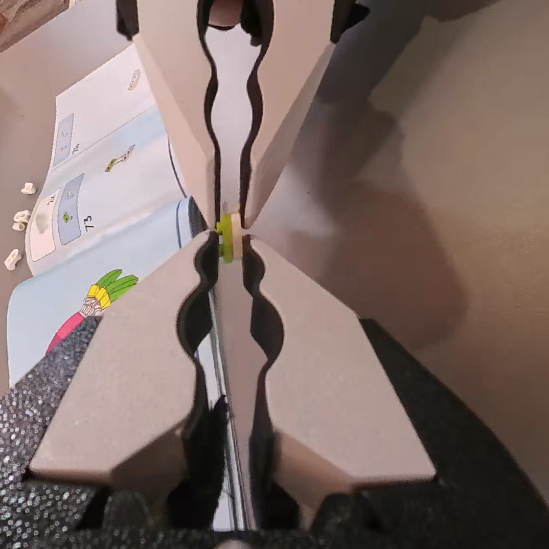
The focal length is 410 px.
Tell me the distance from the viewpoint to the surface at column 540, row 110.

Around 16 centimetres.

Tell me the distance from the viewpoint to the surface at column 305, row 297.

Around 10 centimetres.

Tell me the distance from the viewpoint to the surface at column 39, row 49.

Around 42 centimetres.

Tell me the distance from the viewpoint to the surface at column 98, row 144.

Around 28 centimetres.

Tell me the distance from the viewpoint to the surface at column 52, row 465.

Around 6 centimetres.

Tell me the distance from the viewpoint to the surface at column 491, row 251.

Around 15 centimetres.

